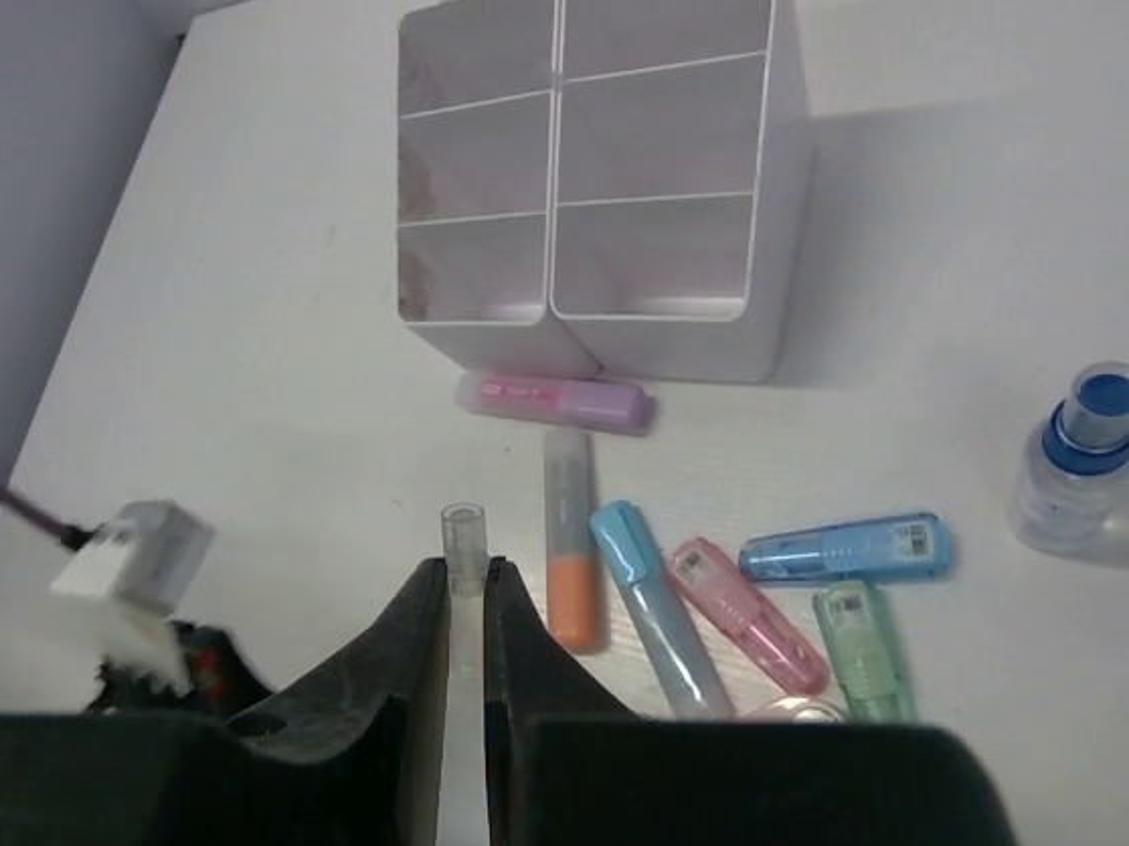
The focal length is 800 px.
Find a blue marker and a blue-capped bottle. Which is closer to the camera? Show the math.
Blue marker: at (883, 549), depth: about 33.2 cm
Blue-capped bottle: at (1073, 474), depth: about 24.3 cm
Comparison: 24.3 < 33.2
Closer: blue-capped bottle
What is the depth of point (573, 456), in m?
0.420
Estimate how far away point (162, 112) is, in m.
0.769
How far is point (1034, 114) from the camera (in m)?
0.370
